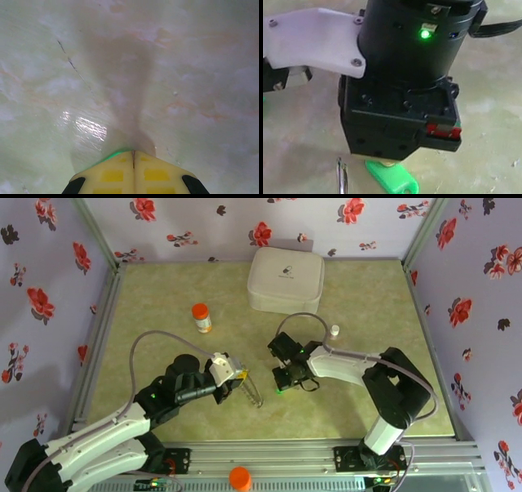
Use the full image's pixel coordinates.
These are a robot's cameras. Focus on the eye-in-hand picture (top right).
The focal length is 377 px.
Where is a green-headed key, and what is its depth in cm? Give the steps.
Pixel: (392, 181)
Opposite edges: (382, 187), (404, 167)
Size in the image = √((404 − 382)² + (187 − 167)²) = 30 px
Real size ≈ 2.2 cm
Distance = focal length × real size / size in the image = 377 × 2.2 / 30 = 27.6 cm
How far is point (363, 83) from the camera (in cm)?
20.8
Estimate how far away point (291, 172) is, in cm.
29.5
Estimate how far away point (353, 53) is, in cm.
20.9
